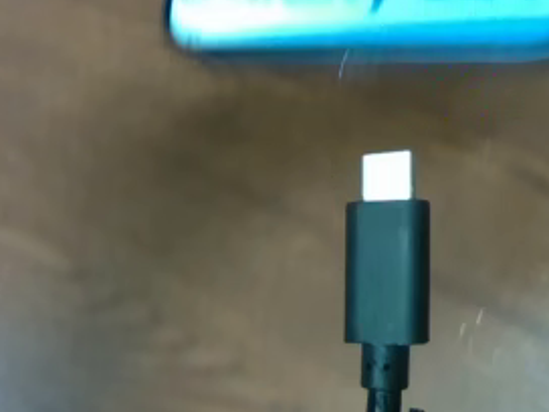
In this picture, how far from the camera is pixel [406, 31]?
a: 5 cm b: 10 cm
b

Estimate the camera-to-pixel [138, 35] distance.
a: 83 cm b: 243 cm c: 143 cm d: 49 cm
d

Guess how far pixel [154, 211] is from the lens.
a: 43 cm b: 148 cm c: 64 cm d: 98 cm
a

